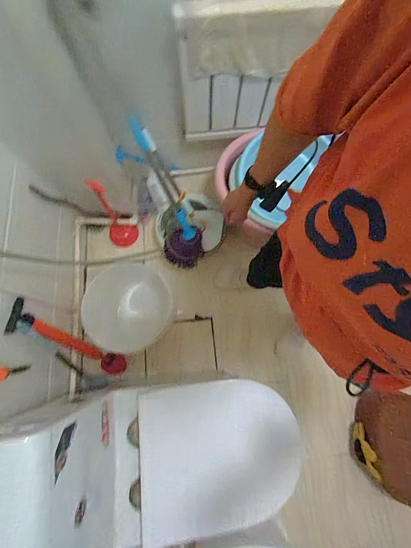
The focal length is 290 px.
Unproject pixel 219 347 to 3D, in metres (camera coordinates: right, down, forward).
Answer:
(0.066, 0.325, 1.385)

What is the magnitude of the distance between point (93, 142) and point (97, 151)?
47mm

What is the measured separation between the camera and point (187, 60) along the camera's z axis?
2.617 ft

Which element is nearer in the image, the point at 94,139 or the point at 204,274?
the point at 94,139

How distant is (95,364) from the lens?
3.926 feet

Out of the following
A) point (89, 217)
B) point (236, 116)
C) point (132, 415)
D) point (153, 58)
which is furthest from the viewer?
point (89, 217)

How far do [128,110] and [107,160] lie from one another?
0.230m

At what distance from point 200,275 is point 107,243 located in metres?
0.484

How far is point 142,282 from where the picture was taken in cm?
133.1

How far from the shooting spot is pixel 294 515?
1.294m

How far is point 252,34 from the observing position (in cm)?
72.7

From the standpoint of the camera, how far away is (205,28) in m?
0.692

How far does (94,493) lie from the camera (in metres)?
0.842

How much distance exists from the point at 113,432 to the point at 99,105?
106.1cm

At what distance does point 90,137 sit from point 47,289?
1.947ft

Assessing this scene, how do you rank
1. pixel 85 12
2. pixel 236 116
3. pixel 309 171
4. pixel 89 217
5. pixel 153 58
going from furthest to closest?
pixel 89 217
pixel 236 116
pixel 153 58
pixel 85 12
pixel 309 171

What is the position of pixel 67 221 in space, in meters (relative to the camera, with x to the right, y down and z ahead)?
(-0.589, -0.231, 1.252)

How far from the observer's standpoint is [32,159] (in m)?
0.981

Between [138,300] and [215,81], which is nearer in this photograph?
[215,81]

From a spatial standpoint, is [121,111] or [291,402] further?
[291,402]

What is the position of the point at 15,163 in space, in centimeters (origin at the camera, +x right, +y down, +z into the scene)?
(-63.2, -37.4, 95.2)

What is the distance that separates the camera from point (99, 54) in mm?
806

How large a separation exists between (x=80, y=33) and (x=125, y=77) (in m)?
0.195
